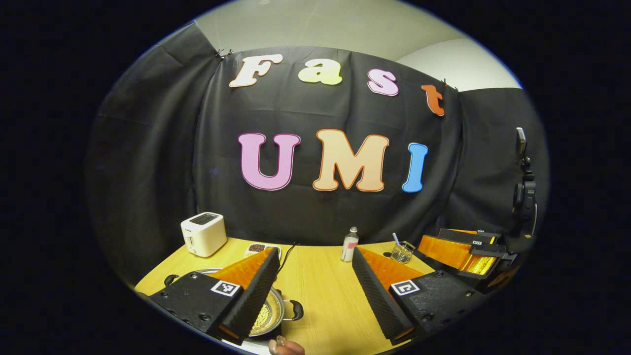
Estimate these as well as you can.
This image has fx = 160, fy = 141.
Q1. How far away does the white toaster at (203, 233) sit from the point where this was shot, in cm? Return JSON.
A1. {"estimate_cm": 46.0}

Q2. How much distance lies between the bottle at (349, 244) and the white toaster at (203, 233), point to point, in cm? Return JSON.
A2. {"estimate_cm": 58.1}

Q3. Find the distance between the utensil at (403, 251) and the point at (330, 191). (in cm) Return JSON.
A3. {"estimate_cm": 46.6}

